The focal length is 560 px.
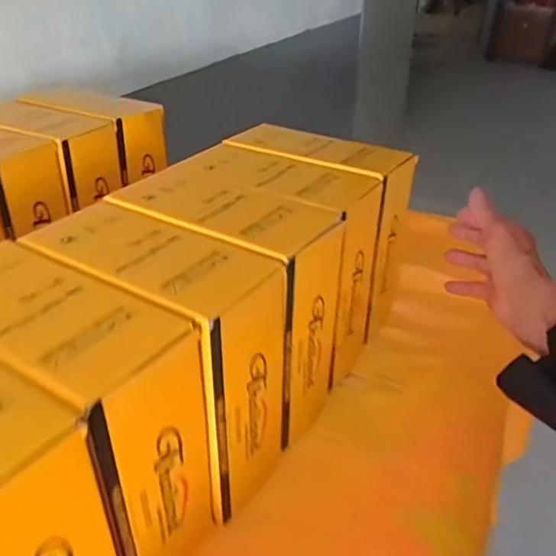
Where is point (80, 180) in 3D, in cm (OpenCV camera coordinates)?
(-22.1, -10.9, 62.3)

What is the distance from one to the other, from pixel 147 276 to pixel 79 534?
0.494 ft

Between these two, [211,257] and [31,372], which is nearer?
[31,372]

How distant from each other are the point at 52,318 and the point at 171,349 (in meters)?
0.073

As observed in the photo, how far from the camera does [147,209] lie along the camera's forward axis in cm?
43.5

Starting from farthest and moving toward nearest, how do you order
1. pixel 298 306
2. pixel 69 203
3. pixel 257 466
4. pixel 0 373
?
1. pixel 69 203
2. pixel 257 466
3. pixel 298 306
4. pixel 0 373

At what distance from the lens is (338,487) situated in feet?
1.452

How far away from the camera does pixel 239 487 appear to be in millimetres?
445

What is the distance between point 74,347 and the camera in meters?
0.296

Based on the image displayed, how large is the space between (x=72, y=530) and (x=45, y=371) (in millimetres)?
79

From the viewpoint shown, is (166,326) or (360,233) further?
(360,233)

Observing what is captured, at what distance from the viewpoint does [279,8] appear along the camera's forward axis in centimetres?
200.8

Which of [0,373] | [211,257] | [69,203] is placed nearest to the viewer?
[0,373]

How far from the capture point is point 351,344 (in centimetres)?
55.7

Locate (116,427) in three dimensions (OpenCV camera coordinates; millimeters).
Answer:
(-81, 75, 279)

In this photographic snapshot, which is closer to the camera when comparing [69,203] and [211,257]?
[211,257]

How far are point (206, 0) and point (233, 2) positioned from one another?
101 millimetres

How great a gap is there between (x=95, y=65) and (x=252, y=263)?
3.057ft

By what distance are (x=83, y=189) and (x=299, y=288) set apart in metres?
0.346

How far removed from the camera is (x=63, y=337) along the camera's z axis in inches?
11.92

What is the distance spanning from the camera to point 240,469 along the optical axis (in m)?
0.455

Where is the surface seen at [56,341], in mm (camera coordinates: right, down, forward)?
(-119, 34, 300)

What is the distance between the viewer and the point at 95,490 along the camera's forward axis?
0.895 feet
